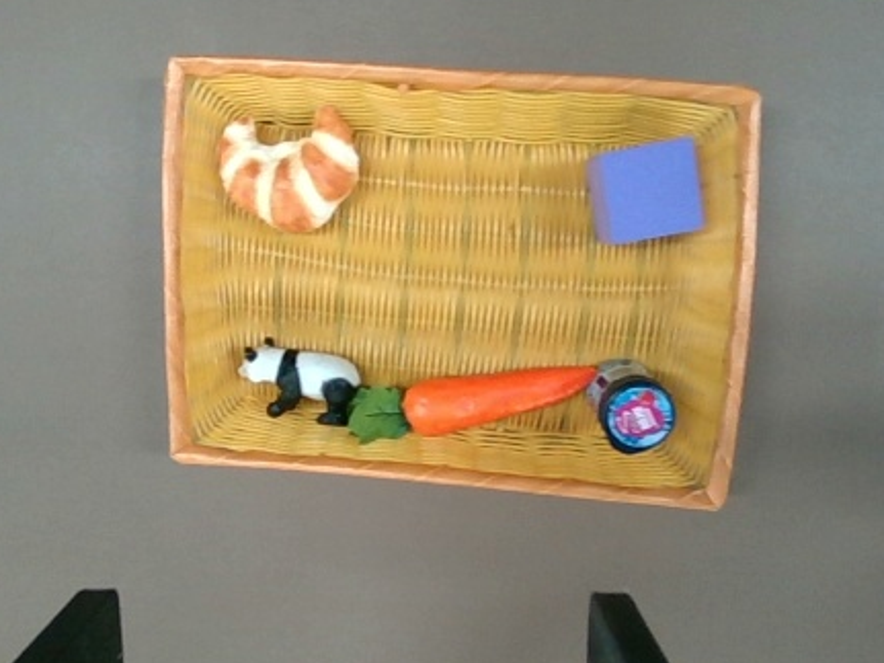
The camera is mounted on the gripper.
- Estimate how far from the lens the basket is.
- 23 inches
- What's the minimum gripper opening that fits around the basket?
- 11 inches
- What's the overall length of the basket?
- 16 inches
